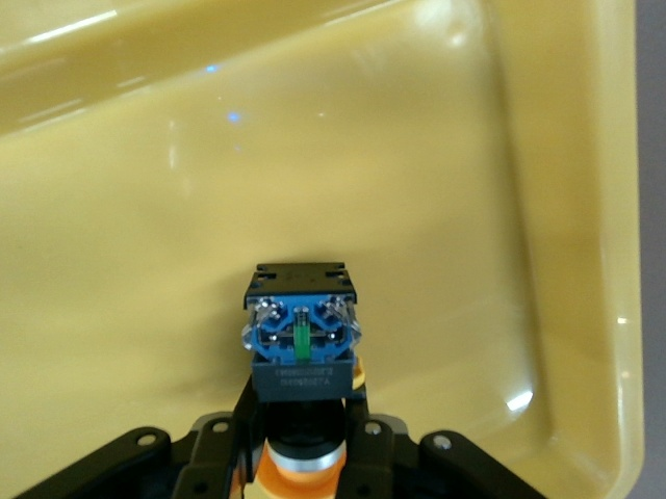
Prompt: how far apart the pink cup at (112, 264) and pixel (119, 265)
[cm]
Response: not in the image

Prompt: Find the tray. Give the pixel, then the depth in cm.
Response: (562, 259), 15.9 centimeters

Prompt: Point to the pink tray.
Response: not in view

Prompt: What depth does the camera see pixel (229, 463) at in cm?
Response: 10.0

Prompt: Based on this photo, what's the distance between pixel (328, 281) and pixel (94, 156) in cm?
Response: 8.6

